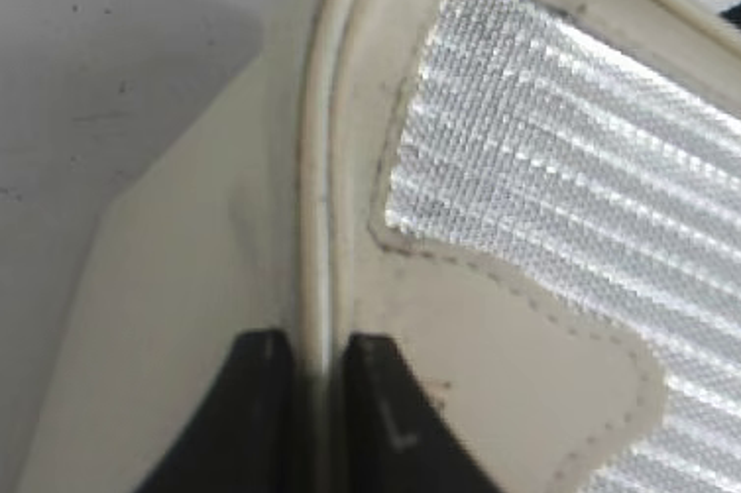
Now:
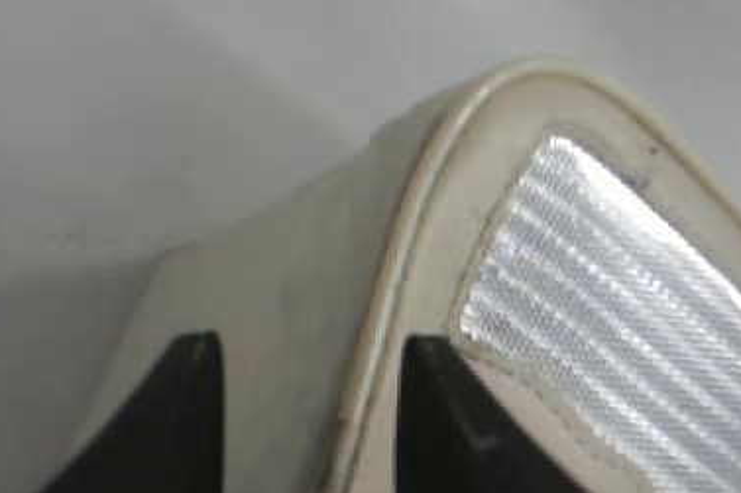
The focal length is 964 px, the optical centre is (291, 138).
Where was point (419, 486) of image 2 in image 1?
on the gripper
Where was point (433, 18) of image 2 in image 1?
out of view
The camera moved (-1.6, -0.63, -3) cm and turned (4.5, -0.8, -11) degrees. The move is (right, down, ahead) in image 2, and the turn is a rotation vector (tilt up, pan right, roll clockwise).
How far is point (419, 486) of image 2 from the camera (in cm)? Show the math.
In image 1: it moves with the camera, so can't triangulate
Depth ≈ 10.4 cm
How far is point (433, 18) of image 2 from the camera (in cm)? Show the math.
In image 1: out of view, so can't triangulate
Depth ≈ 36.9 cm
